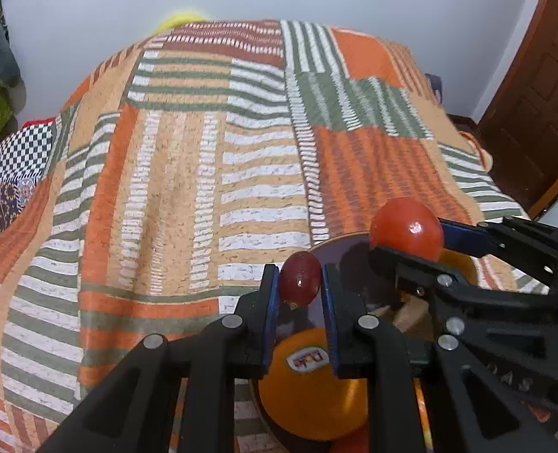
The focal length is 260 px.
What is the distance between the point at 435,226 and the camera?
0.405 ft

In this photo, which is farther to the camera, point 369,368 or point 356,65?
point 356,65

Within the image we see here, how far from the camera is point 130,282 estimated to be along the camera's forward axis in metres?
0.161

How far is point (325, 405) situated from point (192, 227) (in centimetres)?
16.7

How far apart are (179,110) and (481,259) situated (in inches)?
14.12

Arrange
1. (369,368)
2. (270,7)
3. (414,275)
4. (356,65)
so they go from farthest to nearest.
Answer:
(270,7), (356,65), (414,275), (369,368)

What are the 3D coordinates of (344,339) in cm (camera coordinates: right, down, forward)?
(2.0, 3.6, 7.6)

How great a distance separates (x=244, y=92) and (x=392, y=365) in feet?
0.992

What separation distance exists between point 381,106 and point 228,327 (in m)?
0.355

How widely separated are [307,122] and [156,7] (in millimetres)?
985

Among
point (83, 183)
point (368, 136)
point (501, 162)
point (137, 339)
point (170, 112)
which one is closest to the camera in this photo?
point (137, 339)

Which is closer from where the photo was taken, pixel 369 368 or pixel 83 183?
pixel 369 368

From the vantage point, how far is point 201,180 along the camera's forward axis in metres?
0.234

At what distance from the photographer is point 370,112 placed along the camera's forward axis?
305mm

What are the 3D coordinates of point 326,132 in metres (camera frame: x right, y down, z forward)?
(0.052, -0.106, 0.277)

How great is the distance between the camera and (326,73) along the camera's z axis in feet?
1.097

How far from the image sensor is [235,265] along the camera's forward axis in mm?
187

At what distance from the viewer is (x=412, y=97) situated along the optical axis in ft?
1.203

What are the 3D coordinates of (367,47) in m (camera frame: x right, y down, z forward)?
(0.166, -0.344, 0.397)

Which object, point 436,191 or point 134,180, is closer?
point 134,180

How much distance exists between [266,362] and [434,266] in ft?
0.271

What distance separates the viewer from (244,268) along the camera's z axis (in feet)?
0.615

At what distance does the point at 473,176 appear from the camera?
313 millimetres
